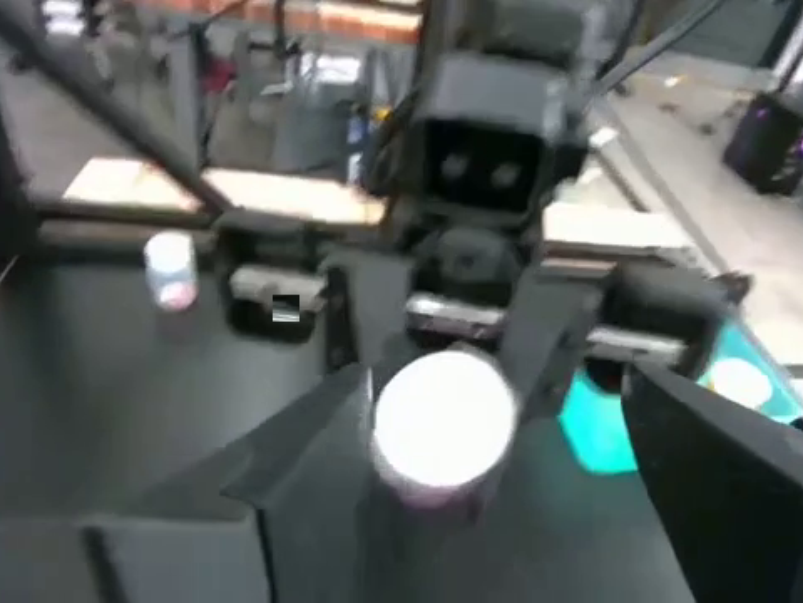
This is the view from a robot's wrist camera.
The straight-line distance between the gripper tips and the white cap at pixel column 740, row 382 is 41.0 cm.
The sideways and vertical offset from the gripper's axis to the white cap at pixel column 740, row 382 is 22.3 cm to the right and 16.8 cm down.
